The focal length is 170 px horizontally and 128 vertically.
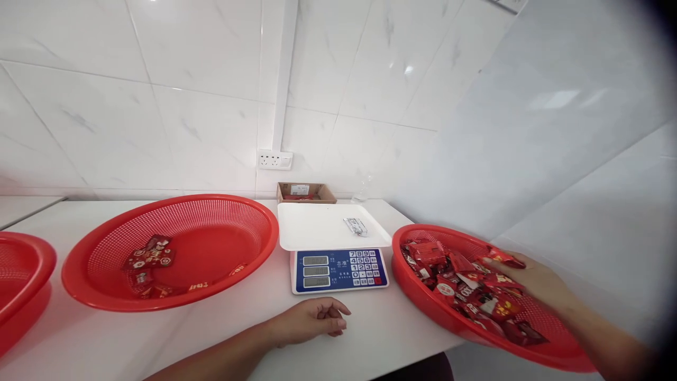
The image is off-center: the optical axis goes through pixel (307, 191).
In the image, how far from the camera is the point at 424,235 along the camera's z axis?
0.527 meters

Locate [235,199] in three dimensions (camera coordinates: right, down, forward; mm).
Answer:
(-202, 29, 472)

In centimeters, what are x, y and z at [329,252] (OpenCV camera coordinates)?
(5.4, 19.7, 40.4)

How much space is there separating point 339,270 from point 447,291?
24.8cm

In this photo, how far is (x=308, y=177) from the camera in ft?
2.246

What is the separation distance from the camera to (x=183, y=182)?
0.582 metres

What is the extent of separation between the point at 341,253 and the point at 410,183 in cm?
56.7

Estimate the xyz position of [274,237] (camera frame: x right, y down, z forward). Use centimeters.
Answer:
(-7.2, 13.5, 36.9)

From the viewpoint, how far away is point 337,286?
1.225 feet

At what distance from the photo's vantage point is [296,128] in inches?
21.69

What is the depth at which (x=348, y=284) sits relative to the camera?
0.379 m

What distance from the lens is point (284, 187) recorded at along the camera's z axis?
0.692 meters

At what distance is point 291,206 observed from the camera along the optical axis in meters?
0.523

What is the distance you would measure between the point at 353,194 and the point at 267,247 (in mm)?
529

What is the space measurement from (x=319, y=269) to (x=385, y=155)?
2.055 feet

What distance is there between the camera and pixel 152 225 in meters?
0.439

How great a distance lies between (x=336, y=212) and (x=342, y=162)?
29.4 centimetres

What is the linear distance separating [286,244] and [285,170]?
1.209 feet
